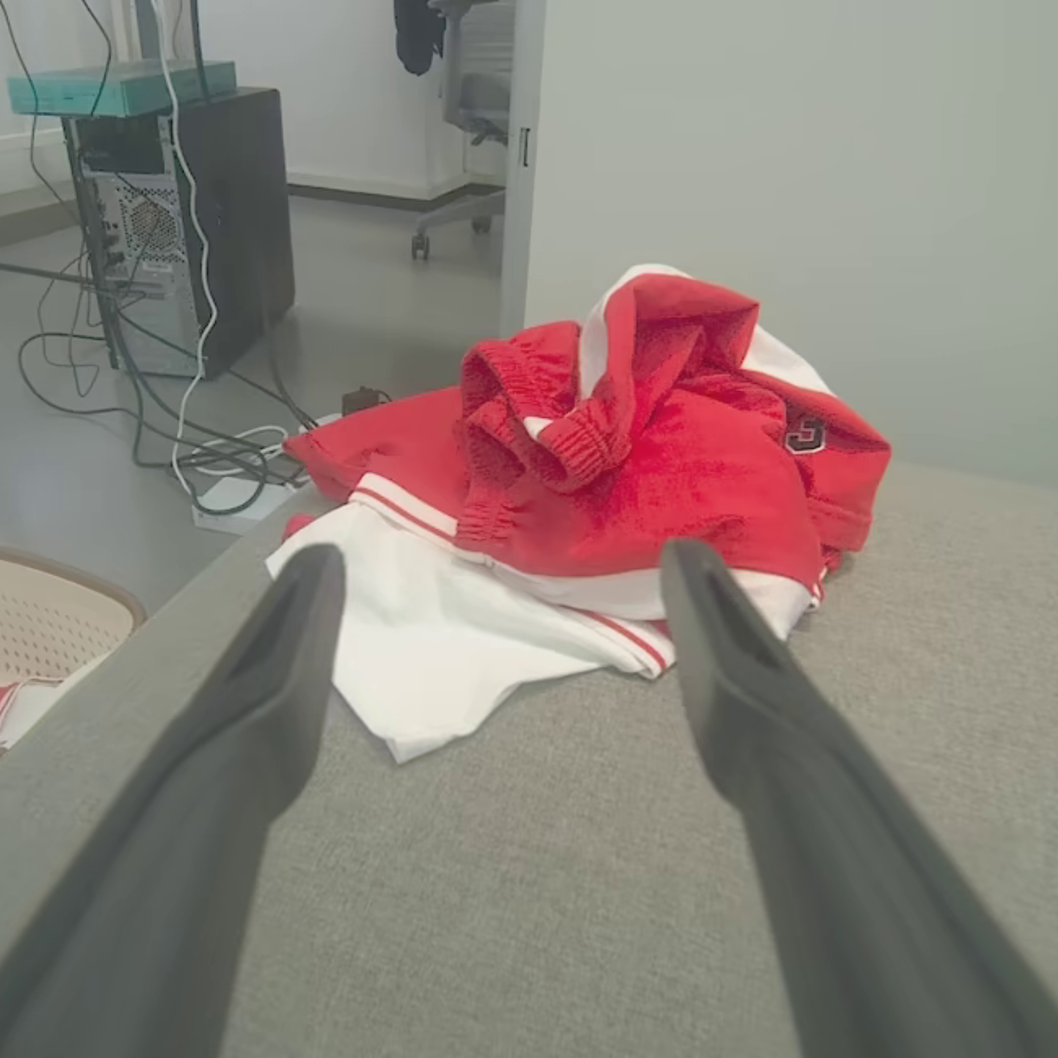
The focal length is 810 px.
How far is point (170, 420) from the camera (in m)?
1.393
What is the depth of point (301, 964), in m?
0.227
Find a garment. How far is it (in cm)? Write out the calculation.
Pixel: (635, 428)
Endpoints: (497, 341), (660, 671)
Span in the image = √((660 − 497)² + (671 − 341)²) = 368 px
Actual span ≈ 15.6 cm
Depth = focal length × actual span ÷ span in the image = 810 × 15.6 ÷ 368 = 34.3 cm
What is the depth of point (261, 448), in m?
1.302
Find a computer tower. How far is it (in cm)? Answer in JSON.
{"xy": [135, 209], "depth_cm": 129.6}
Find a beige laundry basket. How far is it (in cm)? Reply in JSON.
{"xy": [13, 616], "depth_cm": 73.0}
